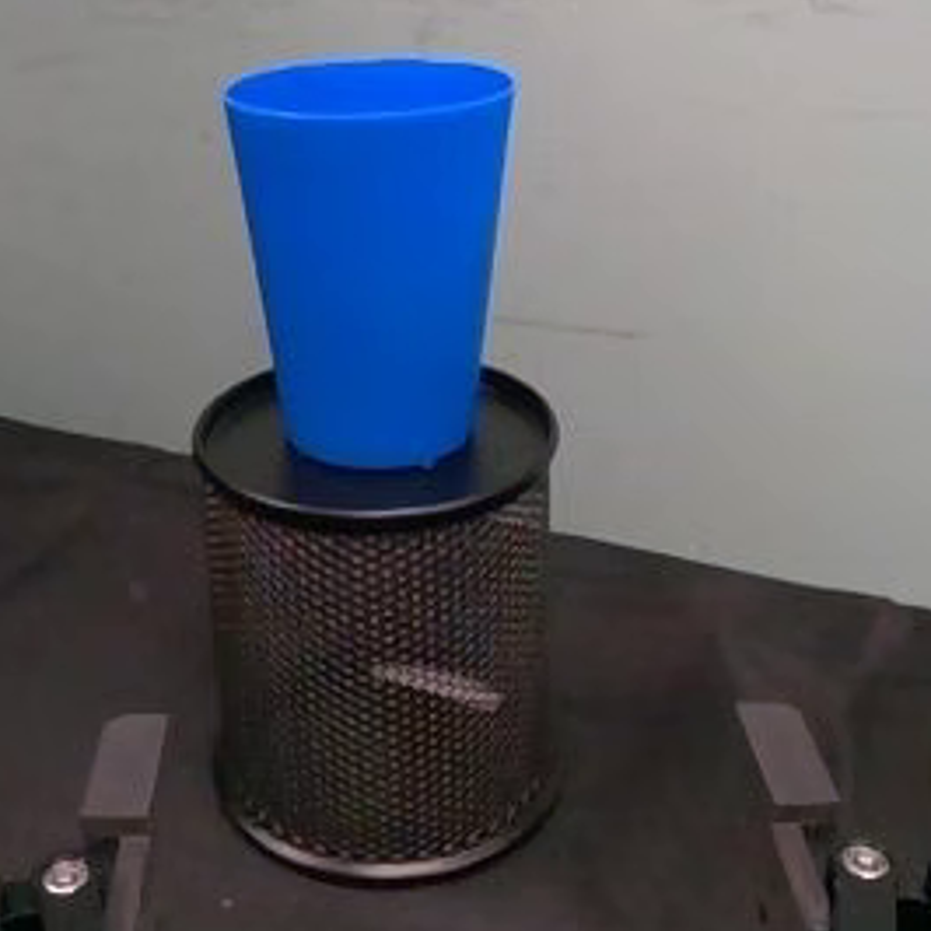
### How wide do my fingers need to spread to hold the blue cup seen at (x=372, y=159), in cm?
5.0 centimeters or so.

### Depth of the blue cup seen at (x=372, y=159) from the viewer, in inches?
Roughly 10.6 inches.

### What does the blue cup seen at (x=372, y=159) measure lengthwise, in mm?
That's around 95 millimeters.

